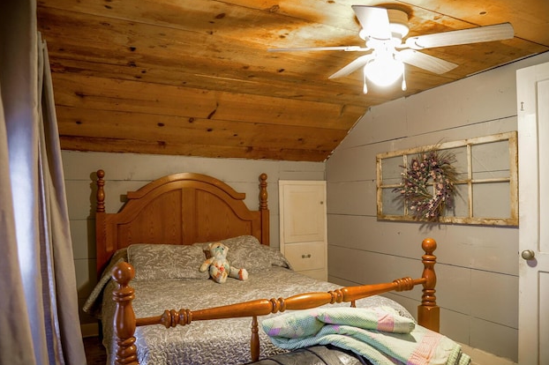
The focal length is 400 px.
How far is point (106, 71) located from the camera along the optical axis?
2640 millimetres

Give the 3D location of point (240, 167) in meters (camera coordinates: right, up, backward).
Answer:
(-0.34, 0.15, -3.97)

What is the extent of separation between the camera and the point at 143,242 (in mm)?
3475

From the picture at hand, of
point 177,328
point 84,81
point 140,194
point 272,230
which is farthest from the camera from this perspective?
point 272,230

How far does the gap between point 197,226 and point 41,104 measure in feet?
7.20

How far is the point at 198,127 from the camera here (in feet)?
11.4

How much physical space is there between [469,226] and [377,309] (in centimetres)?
146

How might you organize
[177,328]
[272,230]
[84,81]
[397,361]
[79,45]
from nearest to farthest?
[397,361], [177,328], [79,45], [84,81], [272,230]

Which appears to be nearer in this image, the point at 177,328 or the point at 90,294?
the point at 177,328

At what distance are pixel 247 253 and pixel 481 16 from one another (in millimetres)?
2386

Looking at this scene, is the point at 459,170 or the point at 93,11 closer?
the point at 93,11

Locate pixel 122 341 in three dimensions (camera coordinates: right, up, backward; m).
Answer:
(-0.54, -0.56, -1.40)

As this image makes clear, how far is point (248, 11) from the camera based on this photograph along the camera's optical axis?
1.82 m

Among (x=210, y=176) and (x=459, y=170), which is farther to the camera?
(x=210, y=176)

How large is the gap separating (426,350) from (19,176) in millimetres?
1567

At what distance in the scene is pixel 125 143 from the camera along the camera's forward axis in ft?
11.2

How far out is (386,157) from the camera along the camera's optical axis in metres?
3.50

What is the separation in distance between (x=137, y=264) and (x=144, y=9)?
187 centimetres

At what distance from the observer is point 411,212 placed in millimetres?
3213

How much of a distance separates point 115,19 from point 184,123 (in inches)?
59.8

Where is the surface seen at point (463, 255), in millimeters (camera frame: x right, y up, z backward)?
(1353, -520, -2834)

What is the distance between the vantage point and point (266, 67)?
2.61 m

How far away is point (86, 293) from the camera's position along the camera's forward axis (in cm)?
335
